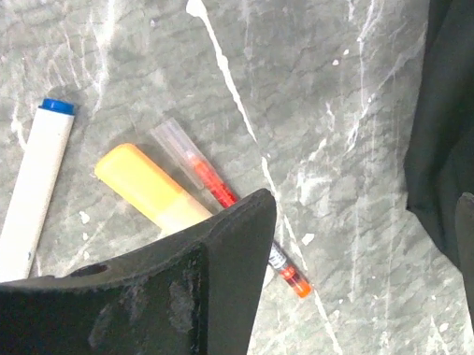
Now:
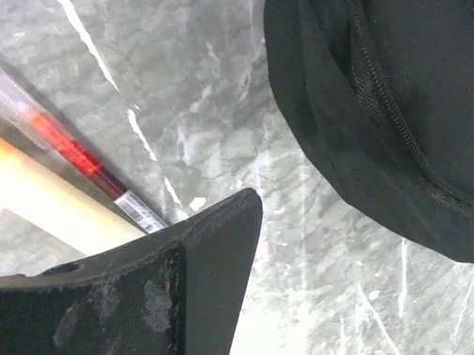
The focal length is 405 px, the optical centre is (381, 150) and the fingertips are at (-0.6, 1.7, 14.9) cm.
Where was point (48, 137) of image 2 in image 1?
[205, 180]
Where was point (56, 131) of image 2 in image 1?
[211, 175]
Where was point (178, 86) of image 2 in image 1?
[301, 138]
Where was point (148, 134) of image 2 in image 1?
[275, 179]
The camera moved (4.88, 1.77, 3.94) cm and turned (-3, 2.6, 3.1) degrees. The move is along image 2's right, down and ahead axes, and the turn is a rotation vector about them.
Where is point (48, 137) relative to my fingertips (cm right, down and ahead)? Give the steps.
Match in image 1: (205, 180)
Lens distortion: small
Corrected for the turn = (205, 180) rotated by (3, -2.6, -3.1) degrees = (185, 169)
Shift in x = 185 - 48 = 137 px
Pixels from centre = 185 - 381 = -196 px
Depth = (focal length * move right - pixels from centre * move ahead) / shift = (405 * 4.88 - (-196) * 3.94) / 137 = (1976.4 - (-772.24)) / 137 = 2748.64 / 137 = 20.1 cm
Right of the camera ~ -16.8 cm
Down from the camera ~ -0.6 cm
Offset = (right, down, depth) - fingertips = (-16.8, -0.6, 20.1) - (-0.6, 1.7, 14.9) = (-16.2, -2.3, 5.2) cm
Is that point where the fingertips would close? no
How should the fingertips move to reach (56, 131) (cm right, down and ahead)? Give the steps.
Match in image 1: (211, 175)
Lens distortion: small
Corrected for the turn = (211, 175) rotated by (3, -2.6, -3.1) degrees = (190, 164)
Shift in x = 190 - 56 = 134 px
Pixels from centre = 190 - 381 = -191 px
Depth = (focal length * move right - pixels from centre * move ahead) / shift = (405 * 4.88 - (-191) * 3.94) / 134 = (1976.4 - (-752.54)) / 134 = 2728.94 / 134 = 20.4 cm
Right of the camera ~ -16.6 cm
Down from the camera ~ -1.0 cm
Offset = (right, down, depth) - fingertips = (-16.6, -1.0, 20.4) - (-0.6, 1.7, 14.9) = (-16.0, -2.7, 5.5) cm
Is that point where the fingertips would close? no
